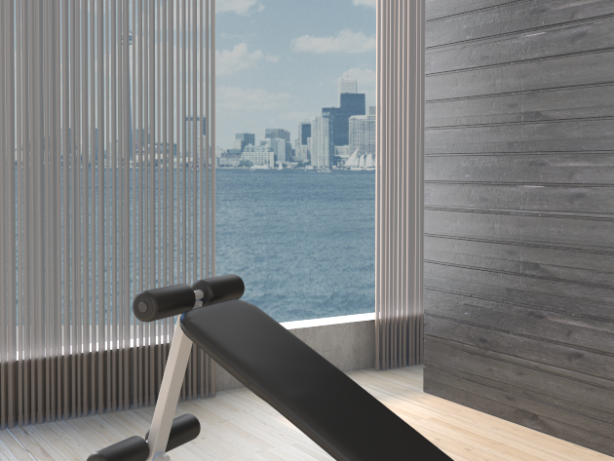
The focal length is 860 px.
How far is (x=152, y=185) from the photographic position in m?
3.88

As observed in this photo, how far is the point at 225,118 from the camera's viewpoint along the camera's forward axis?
33.0m

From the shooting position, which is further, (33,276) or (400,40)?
(400,40)

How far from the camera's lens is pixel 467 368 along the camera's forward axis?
12.8 ft

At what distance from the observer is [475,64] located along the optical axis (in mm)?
3762

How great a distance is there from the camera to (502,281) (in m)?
3.67

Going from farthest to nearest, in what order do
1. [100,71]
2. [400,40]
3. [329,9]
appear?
[329,9] > [400,40] > [100,71]

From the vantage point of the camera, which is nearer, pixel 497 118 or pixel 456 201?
pixel 497 118

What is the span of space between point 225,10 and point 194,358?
3018 cm

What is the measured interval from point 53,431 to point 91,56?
1.57 meters

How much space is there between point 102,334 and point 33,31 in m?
1.32

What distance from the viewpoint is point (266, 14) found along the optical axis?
32782 millimetres

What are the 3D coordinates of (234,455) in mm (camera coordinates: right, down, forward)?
(-269, 837, 3275)

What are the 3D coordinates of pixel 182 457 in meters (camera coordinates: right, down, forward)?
(-0.46, 0.84, 3.26)

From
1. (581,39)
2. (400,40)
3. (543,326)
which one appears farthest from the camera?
(400,40)

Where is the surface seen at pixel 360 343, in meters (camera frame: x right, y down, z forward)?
(0.28, 0.60, 4.62)

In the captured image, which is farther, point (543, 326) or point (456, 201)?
point (456, 201)

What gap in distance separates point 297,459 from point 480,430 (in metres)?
0.82

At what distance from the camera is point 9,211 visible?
3574 millimetres

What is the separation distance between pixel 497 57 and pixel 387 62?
976mm

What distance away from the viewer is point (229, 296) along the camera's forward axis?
2.57 m

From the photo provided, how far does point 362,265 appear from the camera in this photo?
33529 mm

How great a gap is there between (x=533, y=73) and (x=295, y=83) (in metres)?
30.0
